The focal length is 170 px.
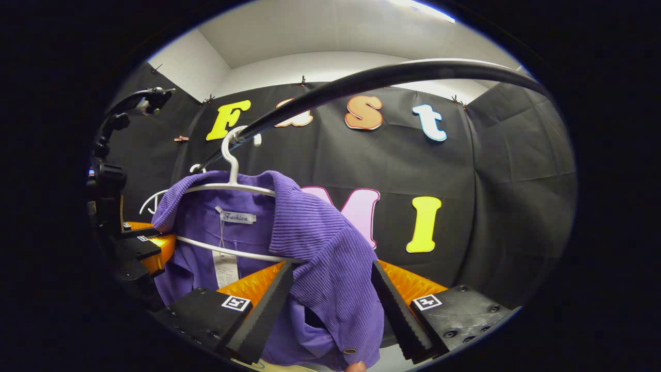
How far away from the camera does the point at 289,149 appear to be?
74.0 cm

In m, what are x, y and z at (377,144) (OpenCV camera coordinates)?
(0.217, -0.244, 0.731)

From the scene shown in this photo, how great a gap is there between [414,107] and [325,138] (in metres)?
0.57

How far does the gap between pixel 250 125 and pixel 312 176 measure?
556 millimetres

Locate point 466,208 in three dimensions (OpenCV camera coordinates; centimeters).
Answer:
(71.3, 10.9, 65.8)

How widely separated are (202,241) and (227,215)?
0.07m

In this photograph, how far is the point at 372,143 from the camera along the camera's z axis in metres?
0.73

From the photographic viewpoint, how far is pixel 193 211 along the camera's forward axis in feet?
0.63

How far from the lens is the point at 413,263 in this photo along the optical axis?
25.14 inches

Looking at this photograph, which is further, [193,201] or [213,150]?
[213,150]

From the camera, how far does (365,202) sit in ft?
2.26

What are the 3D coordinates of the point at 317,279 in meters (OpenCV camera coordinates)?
(-0.017, 0.124, 0.177)

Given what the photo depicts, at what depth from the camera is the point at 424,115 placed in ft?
2.42

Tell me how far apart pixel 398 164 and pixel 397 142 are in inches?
4.99

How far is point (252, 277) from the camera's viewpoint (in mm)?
103

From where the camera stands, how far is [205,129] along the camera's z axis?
771mm

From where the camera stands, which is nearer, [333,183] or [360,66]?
[333,183]

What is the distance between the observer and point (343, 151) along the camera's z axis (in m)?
0.73

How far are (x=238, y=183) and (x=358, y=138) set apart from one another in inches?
25.62

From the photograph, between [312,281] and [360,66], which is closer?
[312,281]

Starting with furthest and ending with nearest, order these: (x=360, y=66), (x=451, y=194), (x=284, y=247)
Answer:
1. (x=360, y=66)
2. (x=451, y=194)
3. (x=284, y=247)

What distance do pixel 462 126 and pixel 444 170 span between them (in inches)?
16.58

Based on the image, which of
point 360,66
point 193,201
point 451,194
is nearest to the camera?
point 193,201
